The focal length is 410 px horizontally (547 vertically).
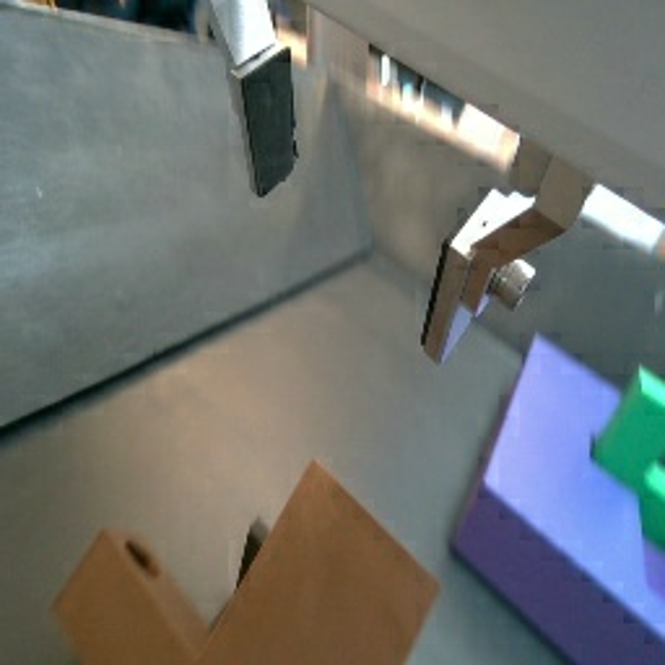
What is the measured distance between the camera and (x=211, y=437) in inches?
11.20

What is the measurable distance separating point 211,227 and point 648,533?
39.6 centimetres

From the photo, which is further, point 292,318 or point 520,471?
point 292,318

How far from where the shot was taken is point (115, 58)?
329 mm

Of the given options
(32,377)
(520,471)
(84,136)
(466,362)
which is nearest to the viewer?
(32,377)

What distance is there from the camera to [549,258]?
0.49m

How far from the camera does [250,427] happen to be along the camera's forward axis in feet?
0.99

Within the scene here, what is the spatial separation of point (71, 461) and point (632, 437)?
377mm

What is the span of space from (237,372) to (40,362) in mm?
137

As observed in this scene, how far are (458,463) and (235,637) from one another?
0.807 ft

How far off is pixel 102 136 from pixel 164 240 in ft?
0.24

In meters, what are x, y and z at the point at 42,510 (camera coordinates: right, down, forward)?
(-0.153, 0.073, 0.217)

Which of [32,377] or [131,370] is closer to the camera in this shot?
[32,377]

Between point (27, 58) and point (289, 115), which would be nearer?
point (289, 115)

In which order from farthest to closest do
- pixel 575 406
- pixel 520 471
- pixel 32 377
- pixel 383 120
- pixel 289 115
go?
pixel 383 120 > pixel 575 406 > pixel 520 471 > pixel 32 377 > pixel 289 115

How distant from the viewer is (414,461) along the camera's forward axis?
0.33 metres

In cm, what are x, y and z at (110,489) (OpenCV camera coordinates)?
(-12.6, 7.0, 23.7)

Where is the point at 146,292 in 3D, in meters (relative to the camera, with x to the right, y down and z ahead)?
(-0.138, -0.023, 0.312)

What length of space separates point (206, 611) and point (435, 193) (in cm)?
46.5

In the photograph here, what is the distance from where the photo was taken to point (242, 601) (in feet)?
0.50

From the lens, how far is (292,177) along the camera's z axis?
477 mm

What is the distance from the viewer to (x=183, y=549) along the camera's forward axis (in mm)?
227

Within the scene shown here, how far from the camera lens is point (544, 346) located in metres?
0.42
